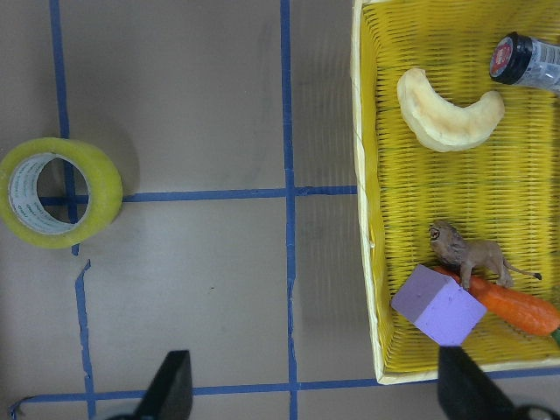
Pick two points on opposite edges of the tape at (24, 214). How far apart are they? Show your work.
True span ~ 10.7 cm
Edge pixels: (61, 139), (61, 247)
Apparent span = 247 - 139 = 108 px
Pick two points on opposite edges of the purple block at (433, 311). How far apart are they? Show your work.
True span ~ 5.8 cm
Edge pixels: (420, 329), (456, 283)
Apparent span = sqrt((456 - 420)**2 + (329 - 283)**2) = 58 px
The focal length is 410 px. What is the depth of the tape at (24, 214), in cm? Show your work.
Depth = focal length * true span / apparent span = 410 * 10.7 / 108 = 40.6 cm
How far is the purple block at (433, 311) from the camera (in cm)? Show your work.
Depth = focal length * true span / apparent span = 410 * 5.8 / 58 = 41.0 cm
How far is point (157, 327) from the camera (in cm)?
47.2
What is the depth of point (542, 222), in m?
0.463
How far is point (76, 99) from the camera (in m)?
0.435
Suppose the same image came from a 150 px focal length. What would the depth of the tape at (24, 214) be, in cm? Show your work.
Depth = focal length * true span / apparent span = 150 * 10.7 / 108 = 14.9 cm
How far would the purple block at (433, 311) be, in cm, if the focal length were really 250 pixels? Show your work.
Depth = focal length * true span / apparent span = 250 * 5.8 / 58 = 25.0 cm
